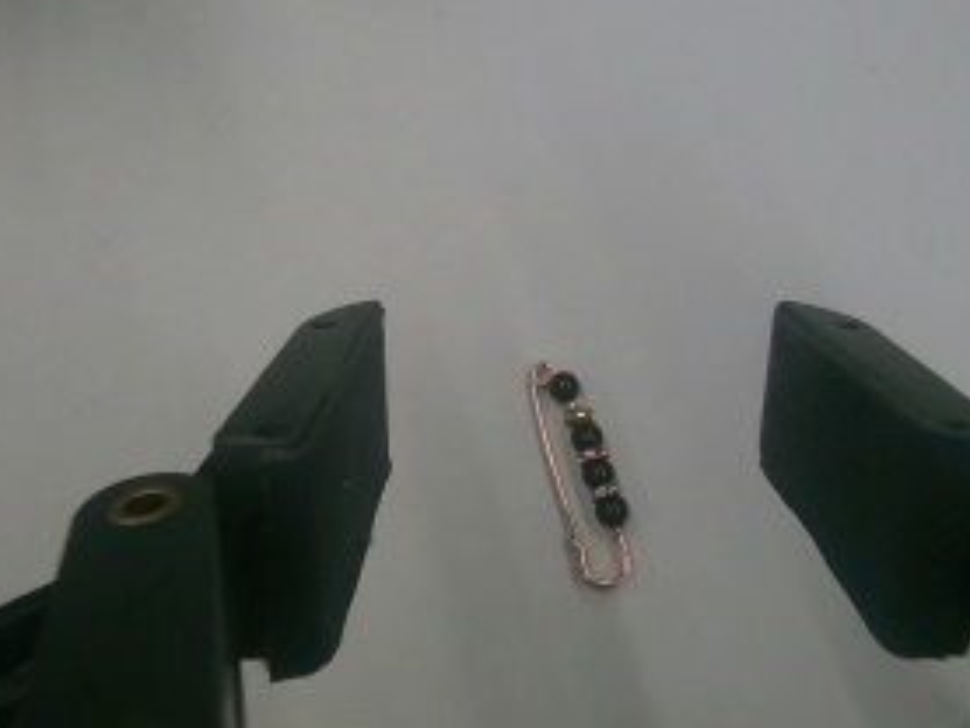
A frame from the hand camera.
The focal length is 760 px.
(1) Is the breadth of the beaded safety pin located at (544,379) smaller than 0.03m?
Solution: Yes.
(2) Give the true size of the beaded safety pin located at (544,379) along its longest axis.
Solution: 0.055m.
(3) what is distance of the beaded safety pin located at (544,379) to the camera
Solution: 0.189m.
